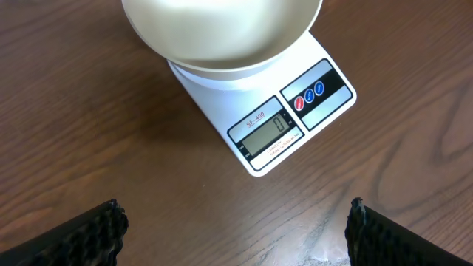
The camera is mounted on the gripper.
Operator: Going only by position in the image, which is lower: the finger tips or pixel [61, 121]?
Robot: the finger tips
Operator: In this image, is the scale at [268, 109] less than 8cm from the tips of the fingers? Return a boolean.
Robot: false
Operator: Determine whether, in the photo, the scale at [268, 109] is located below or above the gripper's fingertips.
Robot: above
